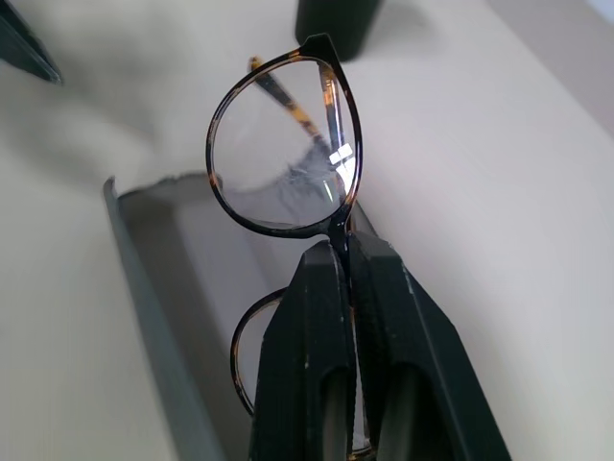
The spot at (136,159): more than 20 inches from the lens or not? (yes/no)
No.

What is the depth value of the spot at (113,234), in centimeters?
It's 19.6 centimeters away.

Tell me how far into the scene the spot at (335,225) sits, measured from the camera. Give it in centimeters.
About 11.0 centimeters.

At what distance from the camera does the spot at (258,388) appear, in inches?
2.4 inches, roughly.

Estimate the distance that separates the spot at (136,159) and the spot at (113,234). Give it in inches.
Straight line: 2.1 inches.

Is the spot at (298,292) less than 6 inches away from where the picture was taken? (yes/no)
Yes.

